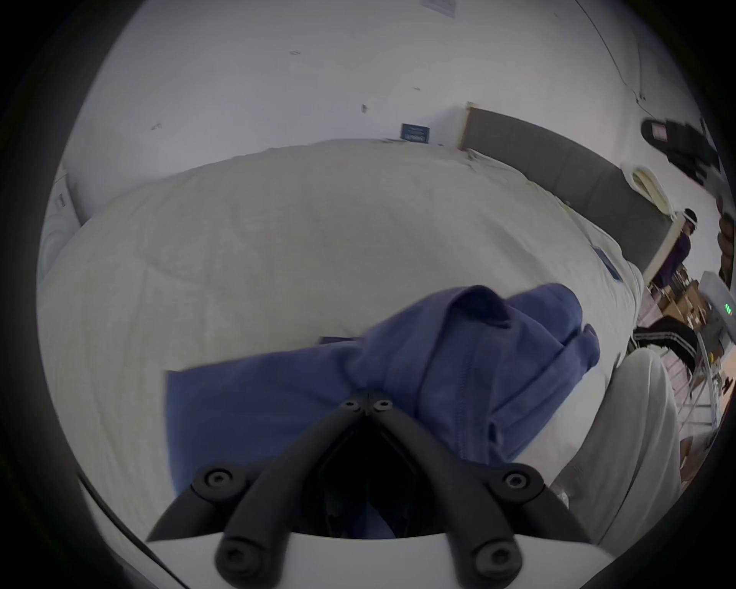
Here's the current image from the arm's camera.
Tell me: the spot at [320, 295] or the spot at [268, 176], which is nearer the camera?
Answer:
the spot at [320, 295]
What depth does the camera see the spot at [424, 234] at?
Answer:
around 12.1 inches
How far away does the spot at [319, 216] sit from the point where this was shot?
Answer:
around 12.2 inches
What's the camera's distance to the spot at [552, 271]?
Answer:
around 11.9 inches
